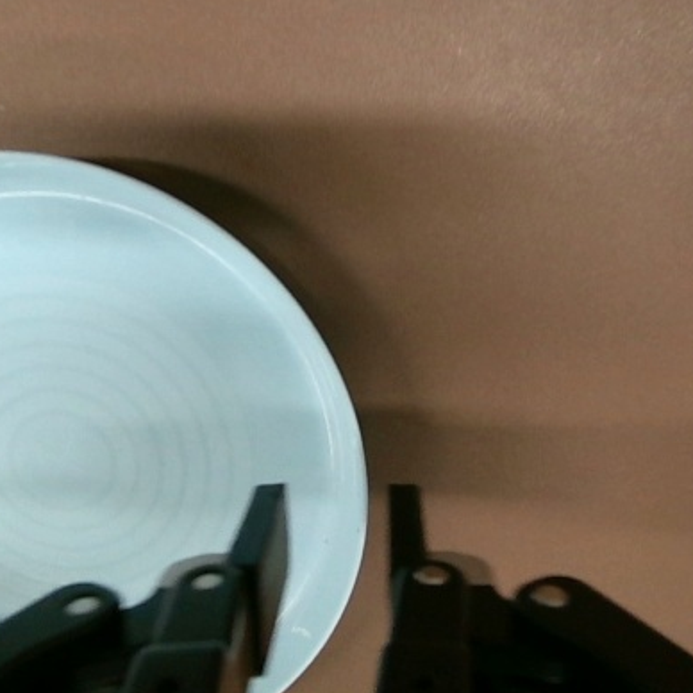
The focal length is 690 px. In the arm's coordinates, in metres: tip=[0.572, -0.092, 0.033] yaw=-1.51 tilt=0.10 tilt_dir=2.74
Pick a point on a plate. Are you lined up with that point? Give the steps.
Plate: at (61, 375)
Where the gripper would land: (337, 514)
Offset right in the image ≈ -0.071 m
Offset up in the image ≈ 0.030 m
Image right, in the arm's axes = (cos(yaw), sin(yaw)) = (cos(-1.51), sin(-1.51)) = (0.061, -0.998)
Image up, in the arm's axes = (-sin(yaw), cos(yaw)) = (0.998, 0.061)
Move = offset right · image right + offset up · image up = -0.071 · (0.061, -0.998) + 0.030 · (0.998, 0.061) = (0.026, 0.073) m
Target = tip + move = (0.572, -0.092) + (0.026, 0.073) = (0.598, -0.019) m
Length of the move = √(0.026² + 0.073²) = 0.077 m
Lined up (within 0.02 m)? 0.077 ≥ 0.02, so no
